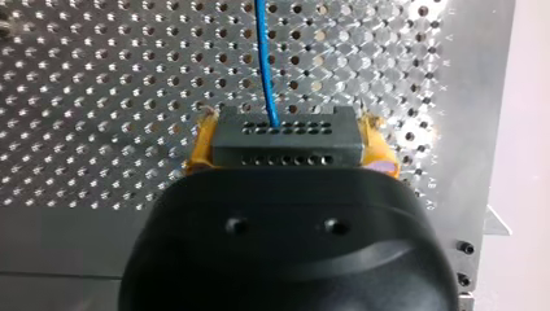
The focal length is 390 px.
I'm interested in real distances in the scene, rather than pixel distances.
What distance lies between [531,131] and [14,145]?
44.9 cm

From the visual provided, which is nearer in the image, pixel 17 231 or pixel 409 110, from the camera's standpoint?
pixel 409 110

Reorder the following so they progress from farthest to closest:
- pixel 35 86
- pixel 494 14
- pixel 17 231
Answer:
pixel 17 231 → pixel 35 86 → pixel 494 14

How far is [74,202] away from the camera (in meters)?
0.350

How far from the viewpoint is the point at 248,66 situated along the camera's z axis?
32.1 cm

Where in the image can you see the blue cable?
(263,58)

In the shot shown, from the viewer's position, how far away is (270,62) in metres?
0.324

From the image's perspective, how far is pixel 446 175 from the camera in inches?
13.09

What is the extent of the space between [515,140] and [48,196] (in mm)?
413

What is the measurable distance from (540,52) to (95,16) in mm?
366

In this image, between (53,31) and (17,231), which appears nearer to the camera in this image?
(53,31)

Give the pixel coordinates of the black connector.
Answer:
(292, 122)

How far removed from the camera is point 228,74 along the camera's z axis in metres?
0.324

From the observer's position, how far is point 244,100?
0.327m

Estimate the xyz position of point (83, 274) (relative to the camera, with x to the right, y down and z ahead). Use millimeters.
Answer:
(-175, 106, 359)

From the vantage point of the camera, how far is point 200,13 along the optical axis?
0.317m

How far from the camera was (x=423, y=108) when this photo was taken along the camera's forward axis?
1.062 feet

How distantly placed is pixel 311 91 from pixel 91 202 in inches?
8.58

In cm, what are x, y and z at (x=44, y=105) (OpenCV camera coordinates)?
(-19.6, -4.6, 33.4)
